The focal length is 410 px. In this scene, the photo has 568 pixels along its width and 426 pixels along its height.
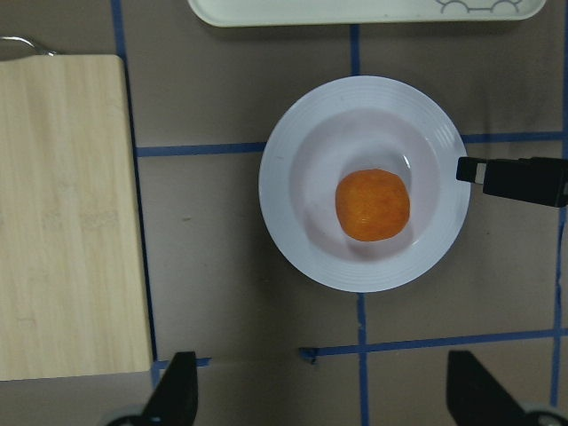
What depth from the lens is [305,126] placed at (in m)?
0.417

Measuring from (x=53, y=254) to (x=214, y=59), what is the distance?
26.9 cm

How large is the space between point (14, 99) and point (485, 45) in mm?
498

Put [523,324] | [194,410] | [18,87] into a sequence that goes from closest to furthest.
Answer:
1. [194,410]
2. [18,87]
3. [523,324]

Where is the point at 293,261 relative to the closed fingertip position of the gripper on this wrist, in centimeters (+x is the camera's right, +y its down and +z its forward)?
(-0.5, -0.8, 27.6)

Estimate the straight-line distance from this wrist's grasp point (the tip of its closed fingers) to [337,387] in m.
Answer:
0.363

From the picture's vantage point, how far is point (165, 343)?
1.525ft

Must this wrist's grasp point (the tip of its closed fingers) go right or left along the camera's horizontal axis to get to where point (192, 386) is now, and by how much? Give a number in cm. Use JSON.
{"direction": "left", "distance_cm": 4.5}

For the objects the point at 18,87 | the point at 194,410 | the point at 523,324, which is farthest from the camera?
the point at 523,324

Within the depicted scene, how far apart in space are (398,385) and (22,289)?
1.440 ft

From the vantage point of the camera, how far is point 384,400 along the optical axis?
0.493 m

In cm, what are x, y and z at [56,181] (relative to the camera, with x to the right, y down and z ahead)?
(-24.1, -3.5, 43.1)

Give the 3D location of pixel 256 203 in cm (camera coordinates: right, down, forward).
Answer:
(-3.4, -1.2, 45.5)

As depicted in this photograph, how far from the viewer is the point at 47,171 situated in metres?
0.429

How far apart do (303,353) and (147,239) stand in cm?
22.0

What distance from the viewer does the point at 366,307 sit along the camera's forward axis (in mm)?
478

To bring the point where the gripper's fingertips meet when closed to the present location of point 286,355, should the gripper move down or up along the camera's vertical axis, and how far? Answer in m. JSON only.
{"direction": "down", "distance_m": 0.106}

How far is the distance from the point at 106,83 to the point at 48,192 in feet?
0.422

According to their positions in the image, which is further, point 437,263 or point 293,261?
point 437,263

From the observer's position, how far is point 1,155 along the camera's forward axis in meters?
0.425

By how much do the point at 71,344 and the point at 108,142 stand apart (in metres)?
0.227

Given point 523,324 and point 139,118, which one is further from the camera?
point 523,324

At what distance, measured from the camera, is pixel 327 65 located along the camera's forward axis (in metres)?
0.438

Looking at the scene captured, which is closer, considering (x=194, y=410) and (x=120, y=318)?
(x=194, y=410)

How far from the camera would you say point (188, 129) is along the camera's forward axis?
0.438m

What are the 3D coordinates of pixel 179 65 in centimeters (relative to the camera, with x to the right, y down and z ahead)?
(-11.1, -15.6, 42.9)

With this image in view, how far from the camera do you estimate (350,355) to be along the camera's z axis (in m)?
0.484
